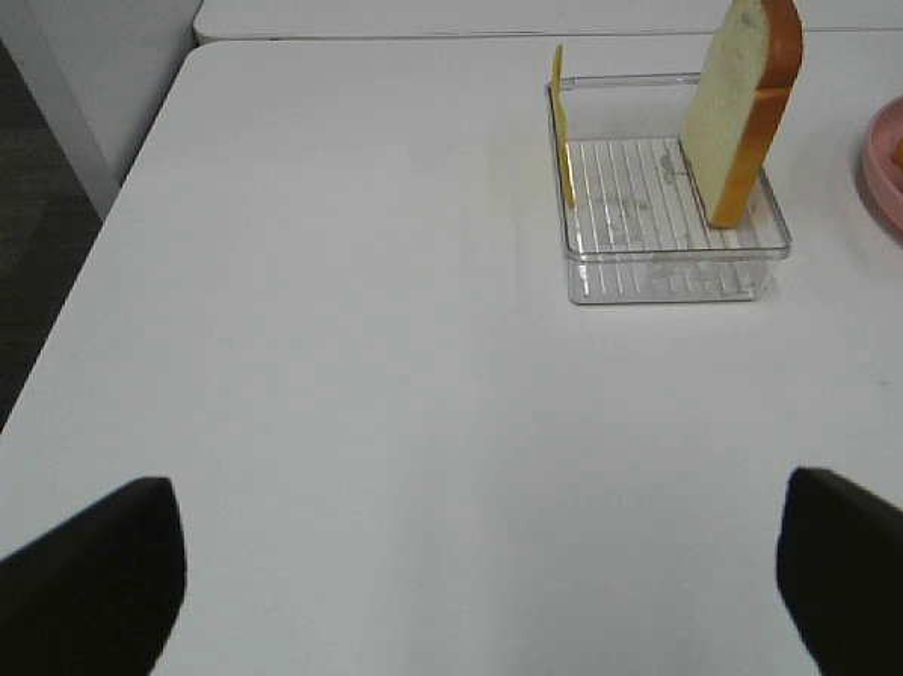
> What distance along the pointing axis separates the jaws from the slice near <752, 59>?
0.373 meters
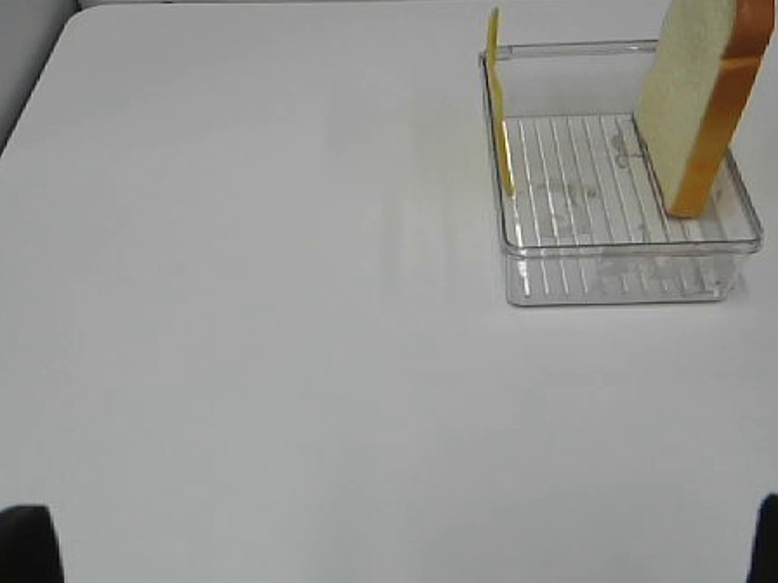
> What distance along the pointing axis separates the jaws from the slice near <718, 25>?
0.372 meters
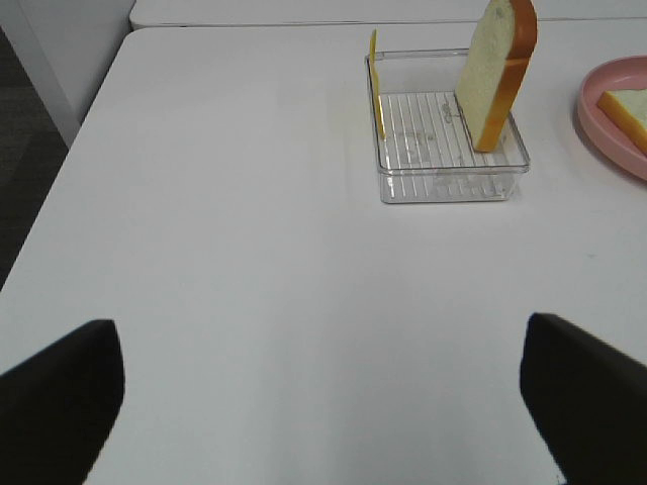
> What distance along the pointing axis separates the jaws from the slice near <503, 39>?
0.372 meters
